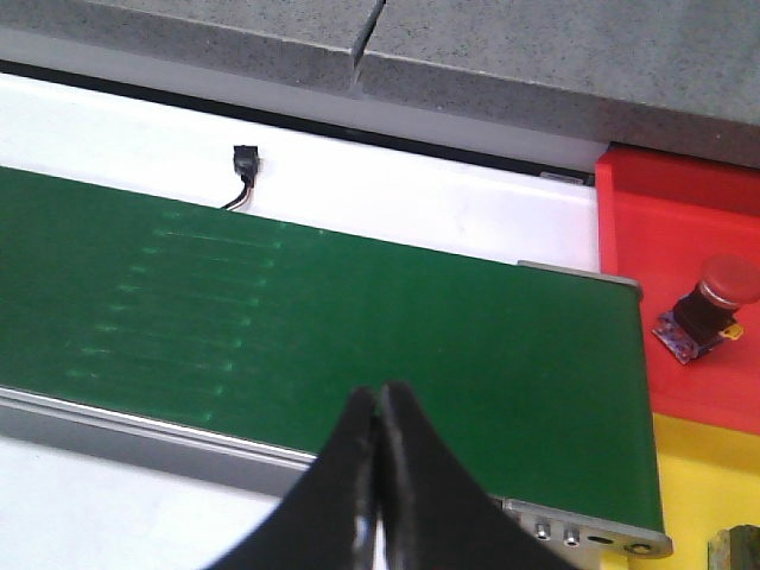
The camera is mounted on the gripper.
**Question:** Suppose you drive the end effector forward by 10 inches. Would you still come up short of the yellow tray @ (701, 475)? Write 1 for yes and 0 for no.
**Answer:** 0

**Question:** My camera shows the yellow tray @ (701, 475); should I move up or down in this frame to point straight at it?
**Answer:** down

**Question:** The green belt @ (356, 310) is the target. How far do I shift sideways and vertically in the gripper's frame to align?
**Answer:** left 0.6 inches and down 2.7 inches

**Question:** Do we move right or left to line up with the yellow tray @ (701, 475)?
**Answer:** right

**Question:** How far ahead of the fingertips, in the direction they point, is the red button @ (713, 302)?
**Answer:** 9.6 inches

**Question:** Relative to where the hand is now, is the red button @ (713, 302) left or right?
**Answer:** right

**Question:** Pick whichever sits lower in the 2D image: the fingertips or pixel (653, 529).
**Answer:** pixel (653, 529)

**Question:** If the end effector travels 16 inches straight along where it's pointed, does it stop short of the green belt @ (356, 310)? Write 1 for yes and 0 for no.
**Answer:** 0

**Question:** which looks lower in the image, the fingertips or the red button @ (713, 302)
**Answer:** the fingertips

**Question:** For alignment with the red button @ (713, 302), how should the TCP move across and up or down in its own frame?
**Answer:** right 8.1 inches and down 3.1 inches

